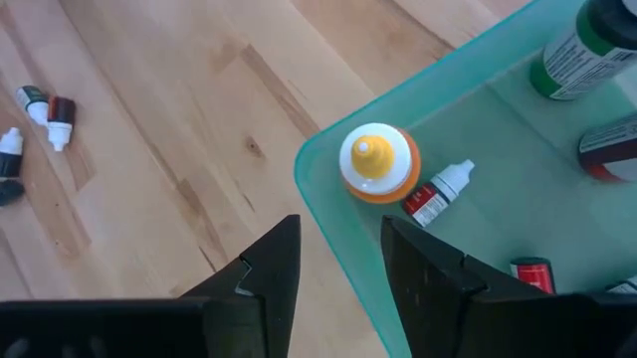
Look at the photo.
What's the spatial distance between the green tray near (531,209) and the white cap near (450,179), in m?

About 0.052 m.

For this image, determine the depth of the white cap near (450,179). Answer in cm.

About 18.9 cm.

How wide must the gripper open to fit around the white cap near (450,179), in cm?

About 1.5 cm.

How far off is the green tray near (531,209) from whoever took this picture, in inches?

About 7.5 in.

